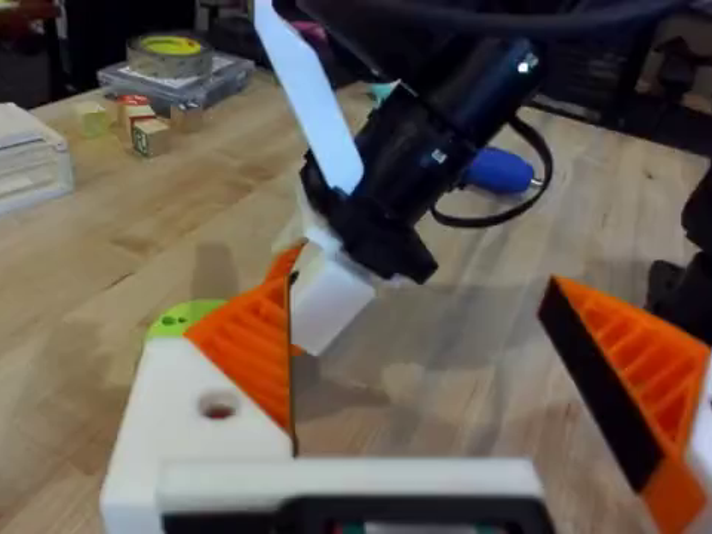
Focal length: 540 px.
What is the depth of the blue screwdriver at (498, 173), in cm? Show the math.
Real size ≈ 4.7 cm
Edge pixels: (493, 192), (506, 151)
Size in pixels = √((506 − 493)² + (192 − 151)²) = 43 px
Distance = focal length × real size ÷ size in pixels = 540 × 4.7 ÷ 43 = 59.0 cm
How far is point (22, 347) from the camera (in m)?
0.362
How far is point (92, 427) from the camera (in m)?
0.321
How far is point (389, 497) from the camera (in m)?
0.088
